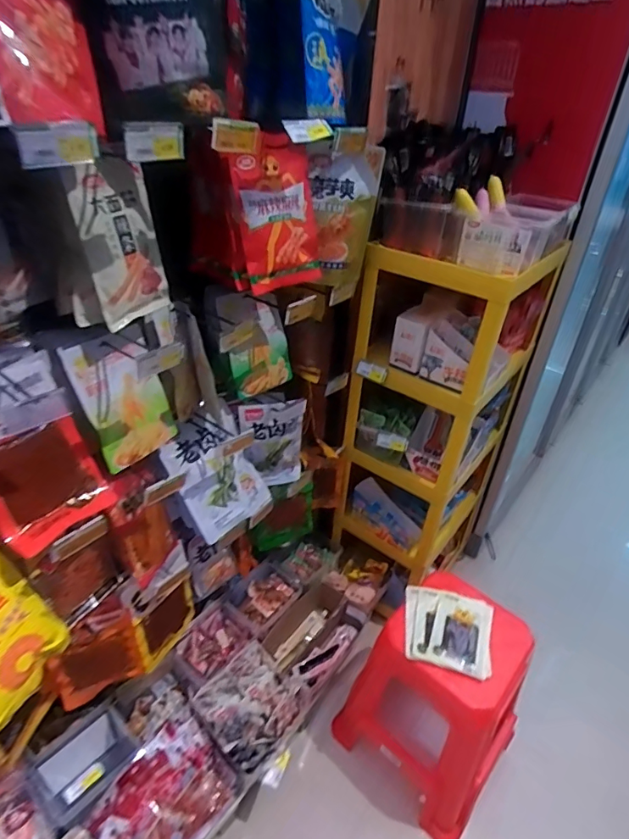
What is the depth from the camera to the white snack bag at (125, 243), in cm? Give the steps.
Edge pixels: (97, 161), (141, 316)
Actual size parallel to the image plane ≈ 26.2 cm
Apparent size = √((141 − 97)² + (316 − 161)²) = 161 px
Focal length ≈ 470 px
Depth = focal length × actual size / apparent size = 470 × 26.2 / 161 = 76.5 cm
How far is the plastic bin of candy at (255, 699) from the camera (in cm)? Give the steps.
Edge pixels: (222, 753), (295, 680)
Actual size parallel to the image plane ≈ 26.2 cm
Apparent size = √((295 − 222)² + (753 − 680)²) = 103 px
Depth = focal length × actual size / apparent size = 470 × 26.2 / 103 = 119.6 cm
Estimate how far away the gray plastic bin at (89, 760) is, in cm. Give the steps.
Edge pixels: (39, 804), (127, 729)
Actual size parallel to the image plane ≈ 26.7 cm
Apparent size = √((127 − 39)² + (804 − 729)²) = 116 px
Depth = focal length × actual size / apparent size = 470 × 26.7 / 116 = 108.2 cm
